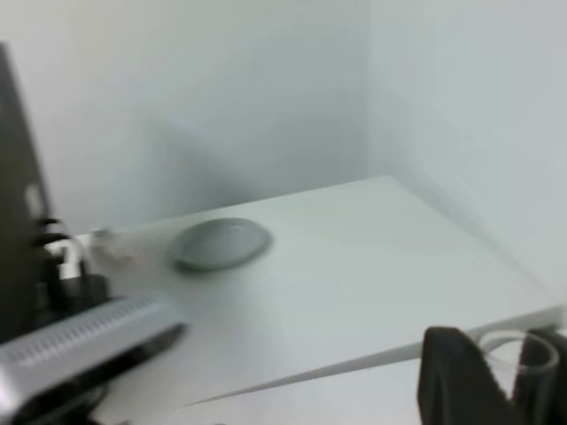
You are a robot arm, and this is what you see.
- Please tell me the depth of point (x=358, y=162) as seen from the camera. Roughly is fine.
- It's roughly 126 cm from the lens.
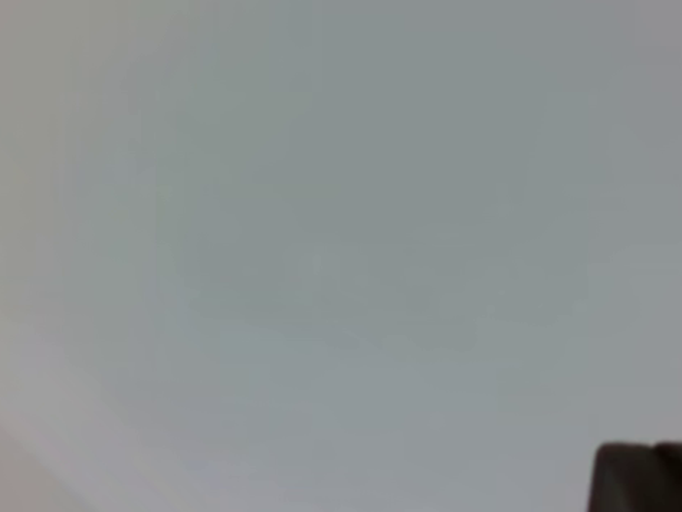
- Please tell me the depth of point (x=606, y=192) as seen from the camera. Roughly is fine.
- It's roughly 42 cm from the lens.
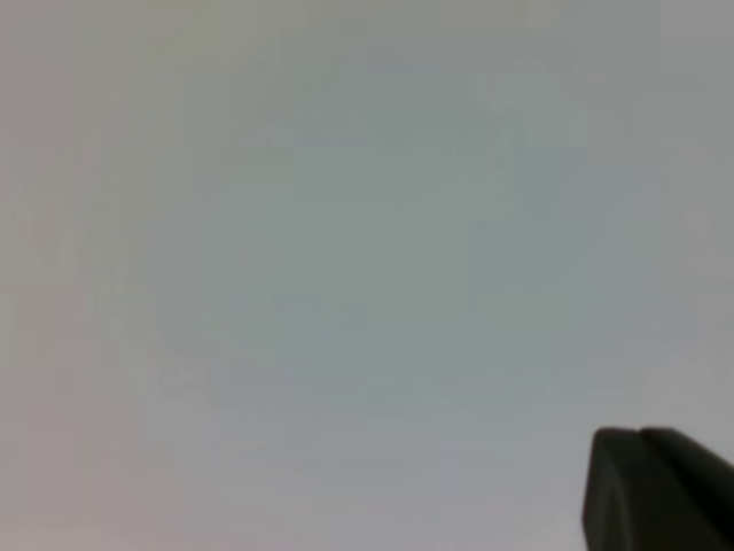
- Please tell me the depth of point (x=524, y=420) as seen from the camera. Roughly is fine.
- It's roughly 54 cm from the lens.
